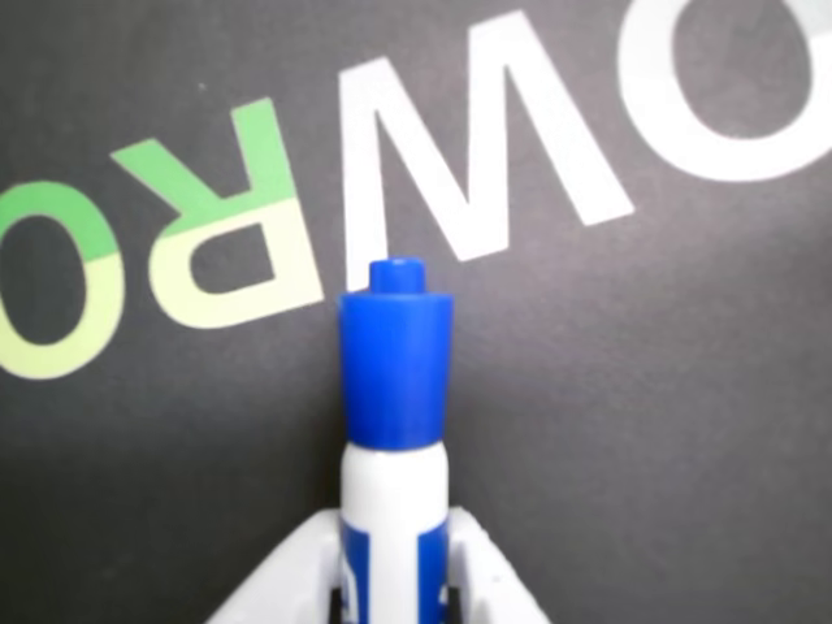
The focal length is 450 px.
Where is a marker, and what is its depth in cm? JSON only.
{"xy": [397, 324], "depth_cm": 5.9}
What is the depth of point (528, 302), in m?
0.08
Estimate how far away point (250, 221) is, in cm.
8.3
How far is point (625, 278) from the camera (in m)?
0.07
